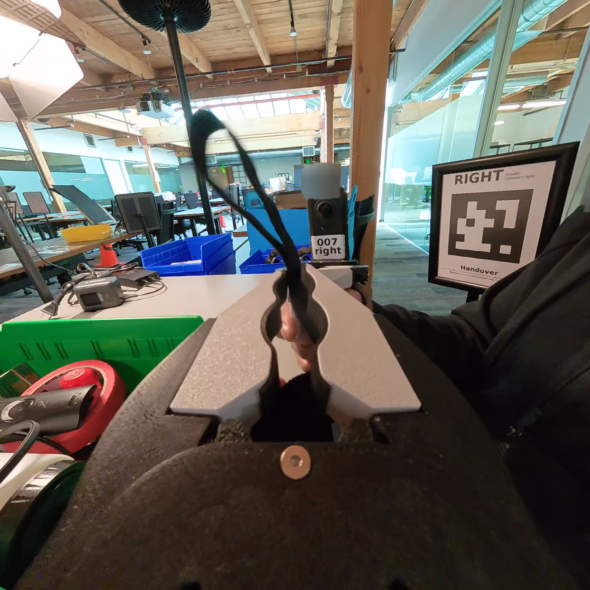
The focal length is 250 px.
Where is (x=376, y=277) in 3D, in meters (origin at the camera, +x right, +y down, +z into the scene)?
(0.966, -0.213, 2.930)

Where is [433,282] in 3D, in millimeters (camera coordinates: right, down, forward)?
(396, -36, 706)

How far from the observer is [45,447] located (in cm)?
21.9

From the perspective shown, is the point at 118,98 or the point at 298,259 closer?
the point at 298,259

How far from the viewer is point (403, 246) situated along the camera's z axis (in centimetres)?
404.1

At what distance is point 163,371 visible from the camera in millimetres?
75

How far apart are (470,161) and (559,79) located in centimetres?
480.7

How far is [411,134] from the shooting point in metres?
4.058

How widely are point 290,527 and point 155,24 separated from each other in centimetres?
197.1

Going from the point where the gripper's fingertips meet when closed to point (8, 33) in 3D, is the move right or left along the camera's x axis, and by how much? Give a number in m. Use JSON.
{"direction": "left", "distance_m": 0.453}

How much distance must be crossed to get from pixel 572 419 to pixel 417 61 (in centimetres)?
512.1

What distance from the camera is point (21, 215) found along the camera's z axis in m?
3.981

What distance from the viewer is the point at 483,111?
228.5 cm

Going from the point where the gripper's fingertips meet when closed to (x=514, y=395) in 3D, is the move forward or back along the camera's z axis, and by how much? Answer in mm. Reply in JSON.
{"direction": "forward", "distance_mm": 89}

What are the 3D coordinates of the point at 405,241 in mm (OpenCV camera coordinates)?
(1932, -946, 4340)

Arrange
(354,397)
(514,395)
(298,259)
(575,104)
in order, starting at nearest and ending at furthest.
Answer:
(354,397), (298,259), (514,395), (575,104)

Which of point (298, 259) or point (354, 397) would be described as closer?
point (354, 397)

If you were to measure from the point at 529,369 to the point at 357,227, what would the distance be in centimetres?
112.4

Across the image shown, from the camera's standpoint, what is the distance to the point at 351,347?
8.1 cm

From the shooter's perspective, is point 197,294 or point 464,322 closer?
point 464,322

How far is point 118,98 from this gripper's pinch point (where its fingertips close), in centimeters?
691.6

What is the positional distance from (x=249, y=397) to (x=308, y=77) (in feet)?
20.657

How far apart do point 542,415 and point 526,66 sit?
5.302 metres

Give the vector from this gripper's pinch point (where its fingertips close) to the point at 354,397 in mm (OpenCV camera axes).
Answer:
(15, 44, -86)

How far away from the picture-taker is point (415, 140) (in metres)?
3.924

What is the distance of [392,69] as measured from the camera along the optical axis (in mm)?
4342

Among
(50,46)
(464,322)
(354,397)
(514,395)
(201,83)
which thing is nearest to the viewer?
(354,397)
